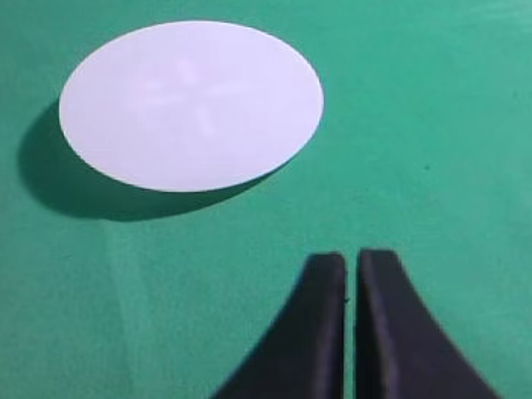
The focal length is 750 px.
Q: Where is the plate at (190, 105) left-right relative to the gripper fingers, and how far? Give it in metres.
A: 0.072 to the left
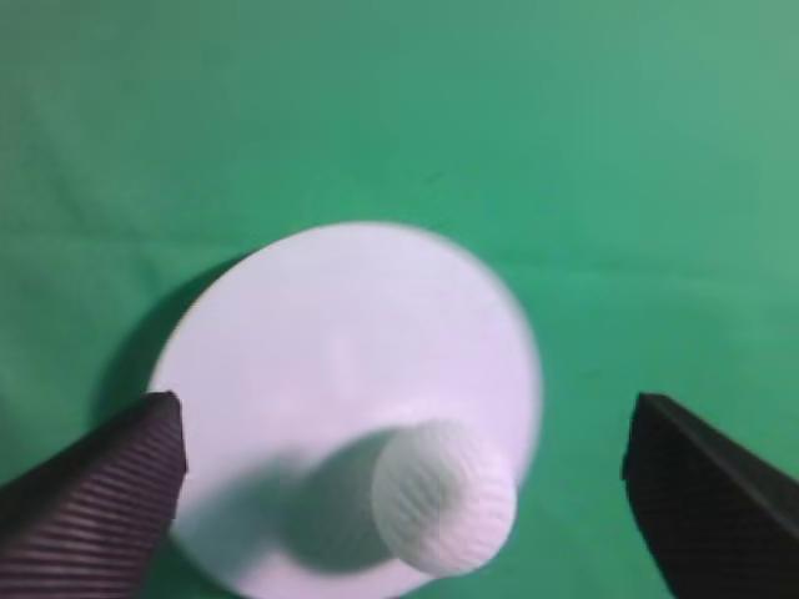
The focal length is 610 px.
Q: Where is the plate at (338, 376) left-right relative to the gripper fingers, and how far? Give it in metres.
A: 0.022 to the left
